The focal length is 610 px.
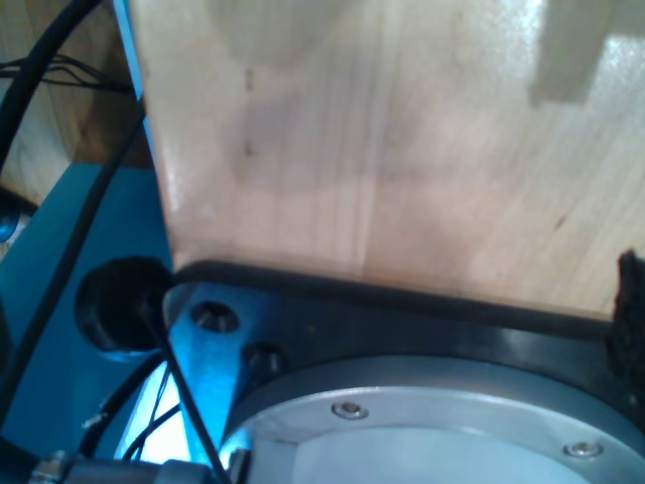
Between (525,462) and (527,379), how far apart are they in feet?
0.066

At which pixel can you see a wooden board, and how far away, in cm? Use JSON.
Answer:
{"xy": [383, 141], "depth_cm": 10.7}

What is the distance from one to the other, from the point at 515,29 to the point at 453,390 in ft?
0.244

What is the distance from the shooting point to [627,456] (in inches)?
5.52

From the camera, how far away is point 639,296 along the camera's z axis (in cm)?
12.2

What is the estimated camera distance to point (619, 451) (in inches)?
5.49

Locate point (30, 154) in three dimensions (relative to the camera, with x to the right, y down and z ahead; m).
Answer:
(-0.541, -0.170, 1.157)

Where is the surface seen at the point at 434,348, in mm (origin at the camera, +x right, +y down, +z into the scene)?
(25, 23, 135)

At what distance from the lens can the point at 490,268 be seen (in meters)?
0.125

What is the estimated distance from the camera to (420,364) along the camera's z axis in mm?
133

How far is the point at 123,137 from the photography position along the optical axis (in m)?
1.089

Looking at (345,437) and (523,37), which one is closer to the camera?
(523,37)

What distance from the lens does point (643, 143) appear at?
100 millimetres

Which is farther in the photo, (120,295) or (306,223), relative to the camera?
(120,295)

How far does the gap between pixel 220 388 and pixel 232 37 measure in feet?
0.315

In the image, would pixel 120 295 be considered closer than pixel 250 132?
No

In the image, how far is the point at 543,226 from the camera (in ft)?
0.379

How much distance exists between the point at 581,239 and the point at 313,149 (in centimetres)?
5.3
